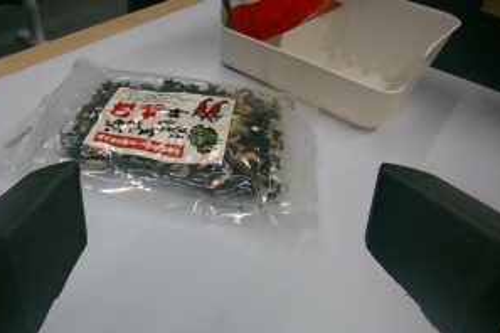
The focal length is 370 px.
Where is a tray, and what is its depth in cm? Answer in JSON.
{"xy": [352, 64], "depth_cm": 47.6}
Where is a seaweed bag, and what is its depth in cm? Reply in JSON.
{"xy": [175, 140], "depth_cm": 31.8}
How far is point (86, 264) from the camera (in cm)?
25.2
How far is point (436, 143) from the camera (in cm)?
39.1
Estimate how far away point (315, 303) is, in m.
0.249
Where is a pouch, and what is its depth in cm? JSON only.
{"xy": [273, 17], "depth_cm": 40.2}
